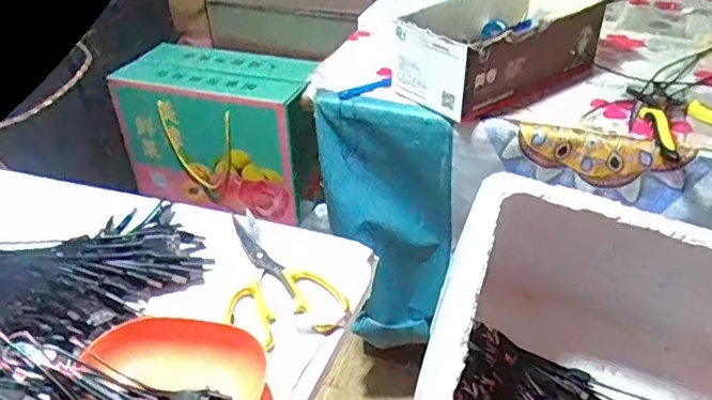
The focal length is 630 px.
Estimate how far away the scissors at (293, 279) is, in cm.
54.3
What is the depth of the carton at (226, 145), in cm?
109.4
